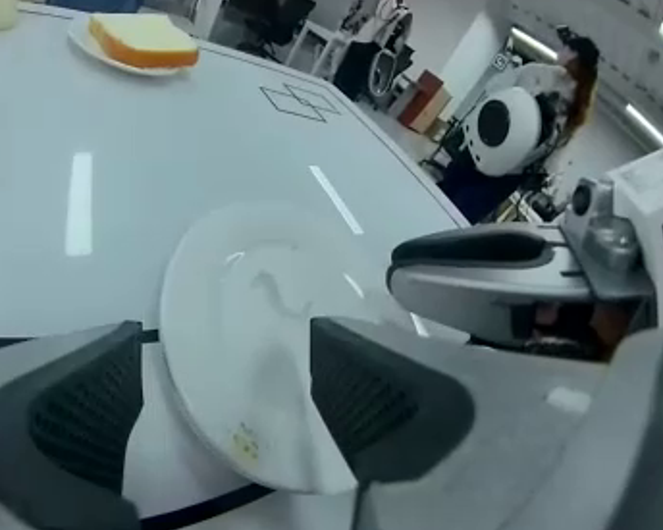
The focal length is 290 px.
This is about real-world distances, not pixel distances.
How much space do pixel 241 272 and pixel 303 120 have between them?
0.286 m

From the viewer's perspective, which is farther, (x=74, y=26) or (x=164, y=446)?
(x=74, y=26)

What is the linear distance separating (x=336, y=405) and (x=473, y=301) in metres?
0.096

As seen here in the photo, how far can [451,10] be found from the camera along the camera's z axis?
3.782 m

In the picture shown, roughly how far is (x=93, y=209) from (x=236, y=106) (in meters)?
0.223

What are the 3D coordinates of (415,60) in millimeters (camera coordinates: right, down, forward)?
(1699, -3349, 4421)

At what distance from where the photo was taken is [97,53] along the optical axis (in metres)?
0.170

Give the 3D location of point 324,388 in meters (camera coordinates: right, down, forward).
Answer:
(-0.001, 0.040, 0.100)

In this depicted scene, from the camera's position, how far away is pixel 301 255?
162 mm

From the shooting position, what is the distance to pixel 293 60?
312.9 centimetres

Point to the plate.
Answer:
(247, 340)

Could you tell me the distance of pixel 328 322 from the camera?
0.325ft

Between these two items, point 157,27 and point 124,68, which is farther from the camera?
point 157,27

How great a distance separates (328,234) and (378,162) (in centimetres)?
26.7

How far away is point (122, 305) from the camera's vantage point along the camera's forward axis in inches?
4.46

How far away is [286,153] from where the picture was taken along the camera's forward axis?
28.0cm

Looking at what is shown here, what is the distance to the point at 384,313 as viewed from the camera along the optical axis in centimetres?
22.2
